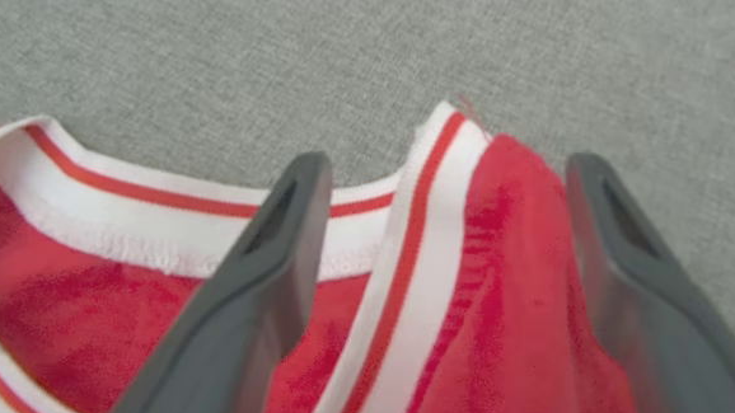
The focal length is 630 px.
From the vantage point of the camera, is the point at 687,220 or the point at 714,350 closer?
the point at 714,350

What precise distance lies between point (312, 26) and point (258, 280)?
127 mm

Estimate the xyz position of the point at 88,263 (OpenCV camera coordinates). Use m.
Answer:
(-0.065, 0.013, 0.157)

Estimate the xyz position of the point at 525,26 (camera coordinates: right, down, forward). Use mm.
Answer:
(51, -58, 192)

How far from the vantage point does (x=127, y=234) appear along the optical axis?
0.159 m

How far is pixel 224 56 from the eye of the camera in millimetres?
190

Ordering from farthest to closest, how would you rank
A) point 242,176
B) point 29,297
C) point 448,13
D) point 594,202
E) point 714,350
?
point 448,13
point 242,176
point 29,297
point 594,202
point 714,350

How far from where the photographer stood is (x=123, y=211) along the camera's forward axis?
163 millimetres

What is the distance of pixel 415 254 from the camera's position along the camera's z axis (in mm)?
133

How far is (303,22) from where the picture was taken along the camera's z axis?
0.195 meters

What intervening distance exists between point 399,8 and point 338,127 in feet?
0.161

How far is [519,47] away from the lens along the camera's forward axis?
18.8cm

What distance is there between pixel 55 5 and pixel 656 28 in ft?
0.635

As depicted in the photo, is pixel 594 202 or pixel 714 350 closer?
pixel 714 350

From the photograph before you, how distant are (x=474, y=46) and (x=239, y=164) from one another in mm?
79

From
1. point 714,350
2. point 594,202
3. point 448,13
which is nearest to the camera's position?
point 714,350

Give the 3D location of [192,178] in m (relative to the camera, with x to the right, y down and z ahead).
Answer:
(-0.046, -0.008, 0.170)

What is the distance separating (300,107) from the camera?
181 millimetres

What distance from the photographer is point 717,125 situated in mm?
173

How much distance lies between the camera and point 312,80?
185 millimetres

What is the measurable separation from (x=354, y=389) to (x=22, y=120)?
0.415ft

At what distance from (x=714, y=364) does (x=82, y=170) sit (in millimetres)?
154

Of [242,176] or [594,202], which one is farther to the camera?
[242,176]
